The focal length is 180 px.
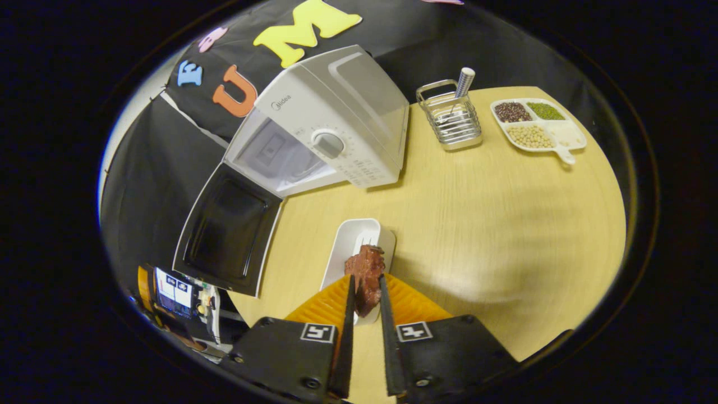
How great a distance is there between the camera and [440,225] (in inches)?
9.17

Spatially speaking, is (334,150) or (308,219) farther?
(308,219)

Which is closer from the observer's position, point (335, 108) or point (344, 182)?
point (335, 108)

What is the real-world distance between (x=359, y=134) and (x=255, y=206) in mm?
398

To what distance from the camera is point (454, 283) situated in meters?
0.185

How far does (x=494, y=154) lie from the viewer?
0.703 ft

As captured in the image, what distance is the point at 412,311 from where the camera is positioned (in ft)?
0.298

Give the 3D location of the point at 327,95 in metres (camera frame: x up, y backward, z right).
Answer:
(0.170, -0.176, -0.033)

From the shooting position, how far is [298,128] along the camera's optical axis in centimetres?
21.5

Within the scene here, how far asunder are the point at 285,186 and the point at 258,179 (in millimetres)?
90

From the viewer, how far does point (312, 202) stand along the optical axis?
0.454m

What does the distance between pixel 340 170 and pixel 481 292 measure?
28.5 cm

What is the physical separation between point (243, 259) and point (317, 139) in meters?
0.395

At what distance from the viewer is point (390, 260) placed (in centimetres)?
24.5

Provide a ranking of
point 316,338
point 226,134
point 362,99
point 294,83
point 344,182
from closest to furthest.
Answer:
point 316,338
point 294,83
point 362,99
point 344,182
point 226,134

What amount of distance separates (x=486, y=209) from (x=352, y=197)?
0.822ft

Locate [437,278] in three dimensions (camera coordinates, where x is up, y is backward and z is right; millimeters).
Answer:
(-82, -201, 101)

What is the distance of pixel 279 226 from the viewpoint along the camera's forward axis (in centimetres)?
49.9

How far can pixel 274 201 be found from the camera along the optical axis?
1.712ft

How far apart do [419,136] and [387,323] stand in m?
0.383

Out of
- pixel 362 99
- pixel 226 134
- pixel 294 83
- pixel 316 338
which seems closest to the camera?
pixel 316 338

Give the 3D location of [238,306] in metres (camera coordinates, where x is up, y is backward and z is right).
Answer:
(-0.340, -0.469, -0.401)

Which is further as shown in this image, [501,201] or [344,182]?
[344,182]
